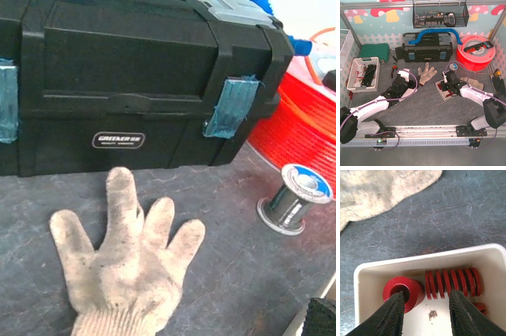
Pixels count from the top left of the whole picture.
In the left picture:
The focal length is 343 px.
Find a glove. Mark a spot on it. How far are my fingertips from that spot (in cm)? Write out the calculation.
Where the fingertips would meet: at (146, 333), depth ≈ 9.5 cm
Glove: at (126, 280), depth ≈ 29.1 cm
Ahead = object depth - fingertip depth = 29.1 - 9.5 = 19.6 cm
Right of the fingertips ≈ -1.6 cm
Down from the fingertips ≈ 2.3 cm
Distance = sqrt(ahead^2 + right^2 + down^2) = sqrt(19.6^2 + (-1.6)^2 + 2.3^2) = 19.8 cm
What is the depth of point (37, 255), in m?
0.324
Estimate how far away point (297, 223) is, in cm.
43.6
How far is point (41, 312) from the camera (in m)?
0.286
